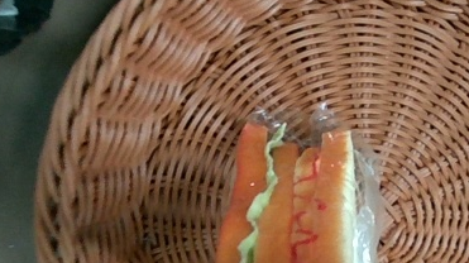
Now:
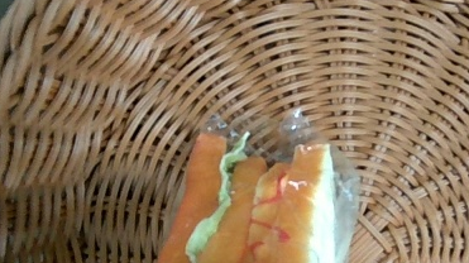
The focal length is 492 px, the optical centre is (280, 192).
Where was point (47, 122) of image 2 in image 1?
[123, 114]
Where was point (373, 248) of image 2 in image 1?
[385, 219]
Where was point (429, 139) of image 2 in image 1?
[432, 127]
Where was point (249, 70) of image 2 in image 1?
[283, 70]
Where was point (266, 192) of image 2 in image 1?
[304, 172]
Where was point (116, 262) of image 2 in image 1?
[171, 231]
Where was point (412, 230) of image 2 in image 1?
[418, 204]
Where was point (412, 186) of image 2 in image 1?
[418, 167]
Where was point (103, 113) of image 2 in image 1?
[162, 106]
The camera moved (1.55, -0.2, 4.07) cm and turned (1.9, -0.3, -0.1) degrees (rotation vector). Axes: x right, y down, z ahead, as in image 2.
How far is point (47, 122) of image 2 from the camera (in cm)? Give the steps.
Match in image 1: (123, 114)
Lens distortion: small
With the camera's turn undone = (123, 114) rotated by (-1.9, 0.3, 0.1) degrees = (127, 130)
Disparity in x = 127 - 47 = 80 px
Pixels from centre = 127 - 280 = -153 px
Depth = (focal length · move right - pixels from centre · move ahead) / disparity = (492 · 1.55 - (-153) · 4.07) / 80 = (762.6 - (-622.71)) / 80 = 1385.31 / 80 = 17.3 cm
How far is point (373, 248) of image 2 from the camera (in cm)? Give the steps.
Match in image 1: (385, 219)
Lens distortion: small
With the camera's turn undone = (385, 219) rotated by (-1.9, 0.3, 0.1) degrees = (388, 236)
Disparity in x = 388 - 373 = 15 px
Pixels from centre = 388 - 280 = 108 px
Depth = (focal length · move right - pixels from centre · move ahead) / disparity = (492 · 1.55 - 108 · 4.07) / 15 = (762.6 - 439.56) / 15 = 323.04 / 15 = 21.5 cm
